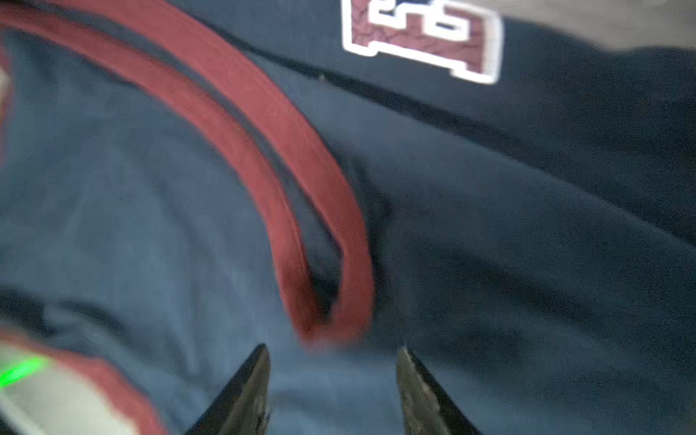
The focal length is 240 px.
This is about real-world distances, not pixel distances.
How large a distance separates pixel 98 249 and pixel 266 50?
153mm

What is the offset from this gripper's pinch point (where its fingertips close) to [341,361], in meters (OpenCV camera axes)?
(0.004, 0.020, 0.032)

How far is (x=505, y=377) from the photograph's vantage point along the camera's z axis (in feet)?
0.354

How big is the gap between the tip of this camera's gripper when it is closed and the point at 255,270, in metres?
0.059

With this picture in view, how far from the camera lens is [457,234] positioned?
10.6 cm

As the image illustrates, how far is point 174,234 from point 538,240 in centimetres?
17.6

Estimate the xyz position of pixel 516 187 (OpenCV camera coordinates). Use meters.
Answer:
(0.073, -0.011, 0.098)

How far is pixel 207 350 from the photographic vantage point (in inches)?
5.55

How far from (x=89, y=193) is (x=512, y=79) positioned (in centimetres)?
22.6

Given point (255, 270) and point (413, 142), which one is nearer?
point (413, 142)

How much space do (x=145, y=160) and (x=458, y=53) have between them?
0.530ft

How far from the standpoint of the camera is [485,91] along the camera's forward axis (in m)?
0.095

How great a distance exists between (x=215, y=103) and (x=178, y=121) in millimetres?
22

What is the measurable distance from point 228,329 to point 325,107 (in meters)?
0.122

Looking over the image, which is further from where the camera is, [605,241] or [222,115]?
[222,115]

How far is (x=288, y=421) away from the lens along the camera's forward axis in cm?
13.7

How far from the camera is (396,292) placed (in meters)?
0.115

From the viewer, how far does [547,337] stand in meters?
0.102

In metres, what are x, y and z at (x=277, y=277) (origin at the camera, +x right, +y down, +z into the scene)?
(-0.030, 0.029, 0.126)

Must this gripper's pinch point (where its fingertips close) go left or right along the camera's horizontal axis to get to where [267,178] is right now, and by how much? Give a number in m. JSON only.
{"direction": "left", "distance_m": 0.033}

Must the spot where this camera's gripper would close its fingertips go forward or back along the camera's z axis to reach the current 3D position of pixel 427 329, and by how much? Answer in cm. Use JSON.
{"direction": "forward", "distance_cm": 2.0}

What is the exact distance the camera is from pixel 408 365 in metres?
0.082

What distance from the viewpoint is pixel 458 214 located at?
10.4cm

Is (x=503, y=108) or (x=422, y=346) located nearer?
(x=503, y=108)

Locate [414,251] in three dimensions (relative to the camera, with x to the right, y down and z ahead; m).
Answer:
(0.036, 0.014, 0.111)
